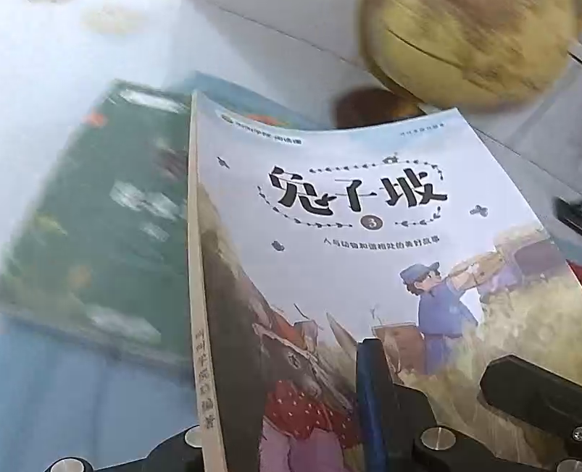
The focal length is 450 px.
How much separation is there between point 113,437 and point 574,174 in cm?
68.5

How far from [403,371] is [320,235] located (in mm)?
62

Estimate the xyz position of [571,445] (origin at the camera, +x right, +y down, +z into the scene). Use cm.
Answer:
(8.4, 6.4, 10.4)

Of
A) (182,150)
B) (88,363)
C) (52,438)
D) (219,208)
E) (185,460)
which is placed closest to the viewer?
(185,460)

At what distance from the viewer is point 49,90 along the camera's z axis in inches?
13.43

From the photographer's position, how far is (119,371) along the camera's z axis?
23.0cm

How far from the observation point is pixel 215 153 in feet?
0.590

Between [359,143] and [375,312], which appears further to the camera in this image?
[359,143]

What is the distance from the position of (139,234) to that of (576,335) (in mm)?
248

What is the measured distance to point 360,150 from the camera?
0.732 ft

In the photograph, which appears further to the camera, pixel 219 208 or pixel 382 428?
pixel 219 208

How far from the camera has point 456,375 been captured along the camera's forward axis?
139 mm

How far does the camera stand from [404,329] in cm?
15.1

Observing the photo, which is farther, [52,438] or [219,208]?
[52,438]

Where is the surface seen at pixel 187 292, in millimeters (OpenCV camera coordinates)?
(-63, 34, 263)

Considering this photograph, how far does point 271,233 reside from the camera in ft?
0.521

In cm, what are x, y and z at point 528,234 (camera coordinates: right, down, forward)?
(10.3, -0.1, 17.5)

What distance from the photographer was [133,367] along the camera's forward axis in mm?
234

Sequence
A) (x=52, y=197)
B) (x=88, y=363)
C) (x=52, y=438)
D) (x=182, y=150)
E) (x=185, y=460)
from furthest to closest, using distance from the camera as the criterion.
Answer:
(x=182, y=150) > (x=52, y=197) > (x=88, y=363) > (x=52, y=438) > (x=185, y=460)

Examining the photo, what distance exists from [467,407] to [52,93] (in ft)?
1.274

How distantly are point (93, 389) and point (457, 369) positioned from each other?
0.187 m

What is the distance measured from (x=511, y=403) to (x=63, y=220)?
0.264m

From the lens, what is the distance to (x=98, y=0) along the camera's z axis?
45.1cm
